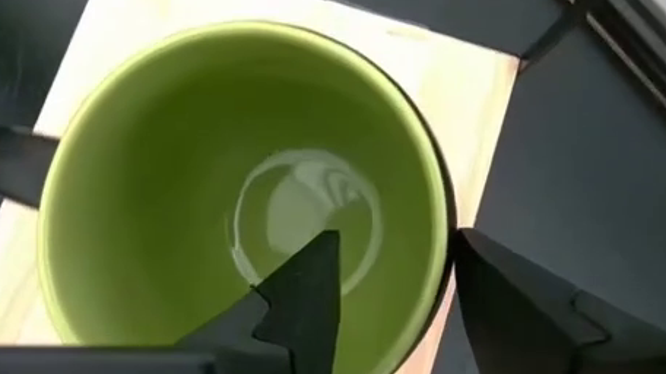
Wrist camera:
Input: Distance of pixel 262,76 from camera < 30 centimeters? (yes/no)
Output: yes
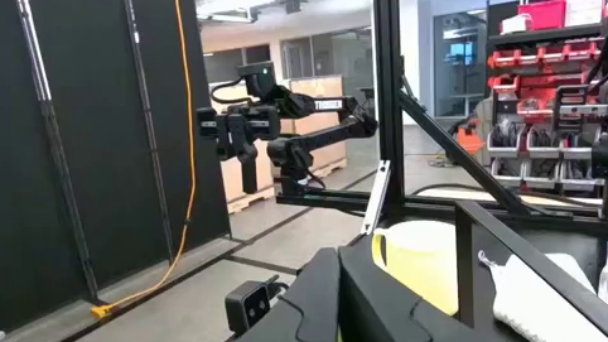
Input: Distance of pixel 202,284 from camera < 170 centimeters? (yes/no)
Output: no
